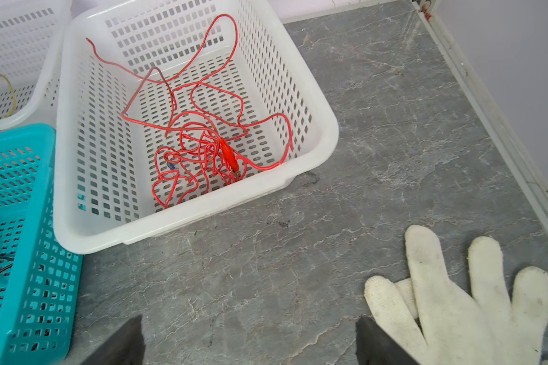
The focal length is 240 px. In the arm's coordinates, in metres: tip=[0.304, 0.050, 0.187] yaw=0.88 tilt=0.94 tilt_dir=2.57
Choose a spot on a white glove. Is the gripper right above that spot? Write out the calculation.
White glove: at (461, 322)
Going straight down, the gripper lands at: (275, 325)
Gap right in the image: about 0.163 m
Gap up in the image: about 0.001 m
Image right, in the arm's axes = (cos(yaw), sin(yaw)) = (cos(0.88), sin(0.88)) = (0.637, 0.771)
Image up, in the arm's axes = (-sin(yaw), cos(yaw)) = (-0.771, 0.637)
Move = gap right * image right + gap up * image up = 0.163 * (0.637, 0.771) + 0.001 * (-0.771, 0.637) = (0.103, 0.126) m
Goal = tip + move = (0.304, 0.050) + (0.103, 0.126) = (0.407, 0.176) m
Length of the move = sqrt(0.103^2 + 0.126^2) = 0.163 m
Lined up (within 0.02 m)? 0.163 >= 0.02, so no
